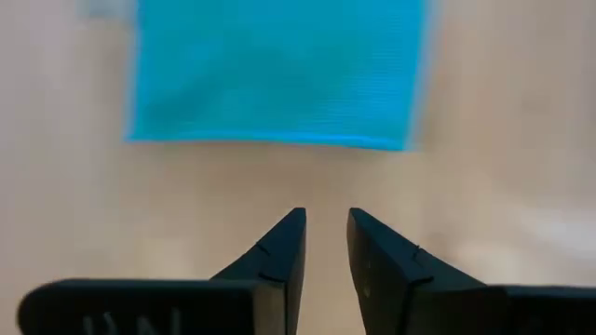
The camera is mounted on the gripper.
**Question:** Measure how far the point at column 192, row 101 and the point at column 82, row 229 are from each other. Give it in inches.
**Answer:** Approx. 3.1 in.

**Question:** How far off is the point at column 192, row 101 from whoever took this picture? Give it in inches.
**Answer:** Approx. 5.6 in.

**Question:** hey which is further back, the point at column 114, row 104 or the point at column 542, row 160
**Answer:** The point at column 542, row 160.

